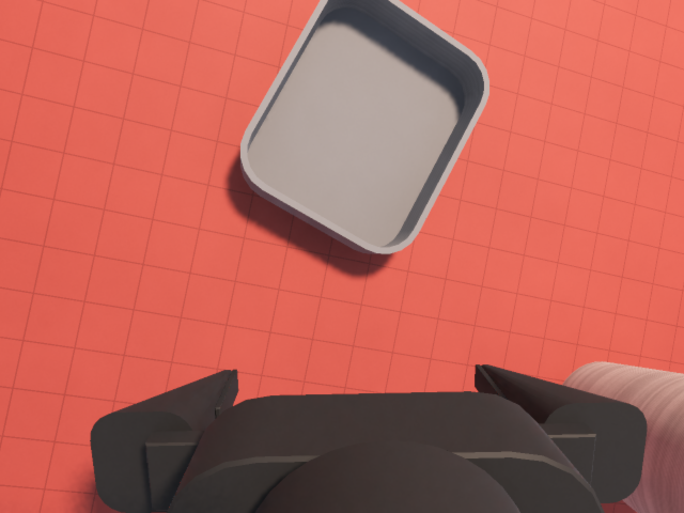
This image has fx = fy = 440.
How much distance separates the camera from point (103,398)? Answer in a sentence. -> The camera is separated from point (103,398) by 7.7 in.
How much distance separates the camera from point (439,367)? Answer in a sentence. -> The camera is separated from point (439,367) by 9.1 in.
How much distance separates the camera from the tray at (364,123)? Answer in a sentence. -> The camera is separated from the tray at (364,123) by 8.6 in.
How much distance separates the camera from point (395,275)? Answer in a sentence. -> The camera is separated from point (395,275) by 8.9 in.
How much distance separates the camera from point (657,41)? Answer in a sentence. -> The camera is separated from point (657,41) by 10.2 in.
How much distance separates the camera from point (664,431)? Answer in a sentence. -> The camera is separated from point (664,431) by 7.1 in.
